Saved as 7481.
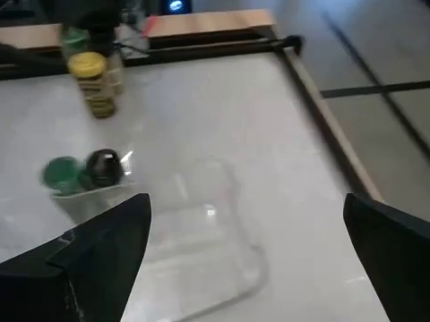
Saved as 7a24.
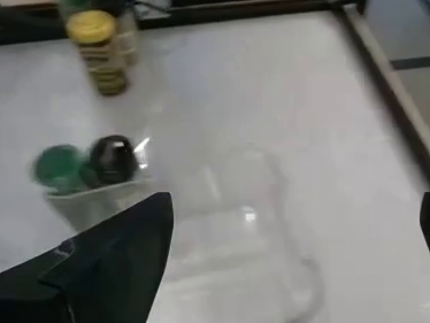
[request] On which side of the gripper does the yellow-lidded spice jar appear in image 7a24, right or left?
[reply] Left.
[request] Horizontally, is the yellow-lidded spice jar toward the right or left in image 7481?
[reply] Left.
